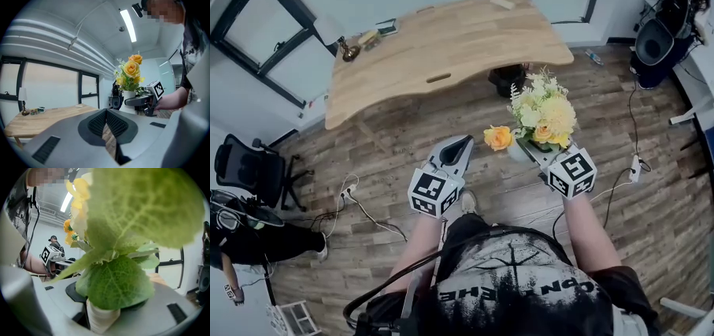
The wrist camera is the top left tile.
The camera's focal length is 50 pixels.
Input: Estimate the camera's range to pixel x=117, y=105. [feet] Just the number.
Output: 5.7
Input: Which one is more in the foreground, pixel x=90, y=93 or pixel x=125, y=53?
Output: pixel x=90, y=93
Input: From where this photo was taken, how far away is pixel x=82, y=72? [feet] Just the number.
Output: 5.1
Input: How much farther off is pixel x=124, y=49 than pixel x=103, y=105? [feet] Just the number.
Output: 1.0
